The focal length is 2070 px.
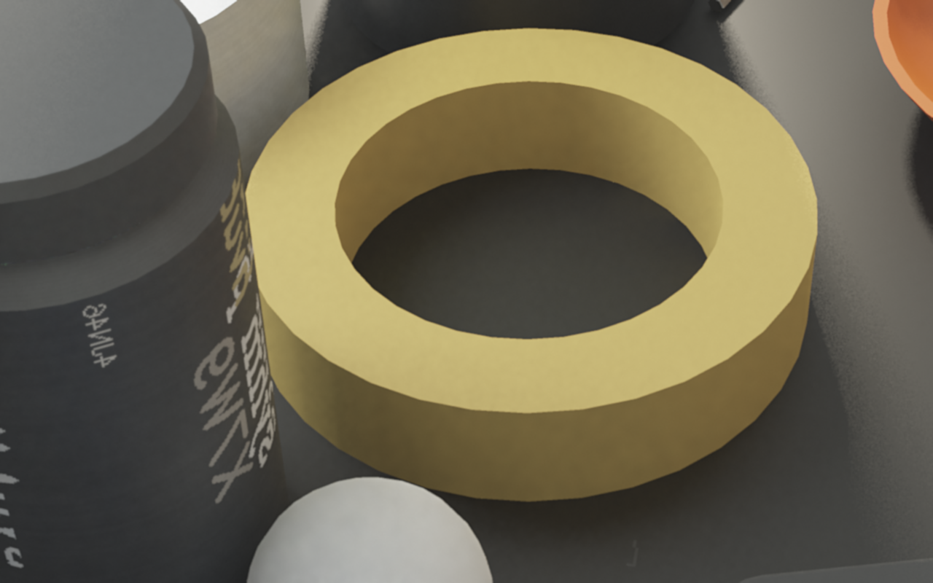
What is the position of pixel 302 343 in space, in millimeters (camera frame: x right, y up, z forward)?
(-30, -10, 381)

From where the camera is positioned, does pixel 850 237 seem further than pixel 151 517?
Yes

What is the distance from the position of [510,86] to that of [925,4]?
0.102 m

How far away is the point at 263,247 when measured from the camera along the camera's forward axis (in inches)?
15.70

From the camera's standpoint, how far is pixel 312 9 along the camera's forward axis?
494 mm

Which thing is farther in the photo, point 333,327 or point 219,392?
point 333,327

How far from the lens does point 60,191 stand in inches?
11.20

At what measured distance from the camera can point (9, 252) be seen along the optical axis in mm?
289

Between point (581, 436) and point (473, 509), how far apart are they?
2.6 centimetres

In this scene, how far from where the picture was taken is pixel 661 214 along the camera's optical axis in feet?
1.436

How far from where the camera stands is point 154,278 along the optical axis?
0.985 ft

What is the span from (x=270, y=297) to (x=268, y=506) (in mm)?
48

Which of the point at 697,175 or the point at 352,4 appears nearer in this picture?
the point at 697,175

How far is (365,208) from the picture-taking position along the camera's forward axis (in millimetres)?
431

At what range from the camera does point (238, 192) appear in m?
0.316

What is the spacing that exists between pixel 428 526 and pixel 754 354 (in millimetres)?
82

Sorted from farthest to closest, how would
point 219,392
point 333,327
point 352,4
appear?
point 352,4
point 333,327
point 219,392

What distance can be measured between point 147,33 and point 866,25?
22.7 cm

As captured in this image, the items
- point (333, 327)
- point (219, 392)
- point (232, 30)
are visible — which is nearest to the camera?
point (219, 392)

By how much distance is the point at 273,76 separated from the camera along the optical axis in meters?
0.439

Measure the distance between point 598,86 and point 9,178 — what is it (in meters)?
0.175

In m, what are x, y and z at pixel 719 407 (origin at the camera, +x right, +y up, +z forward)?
(0.046, -0.021, 0.382)

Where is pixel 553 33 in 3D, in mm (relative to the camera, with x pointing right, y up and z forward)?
(19, 55, 445)
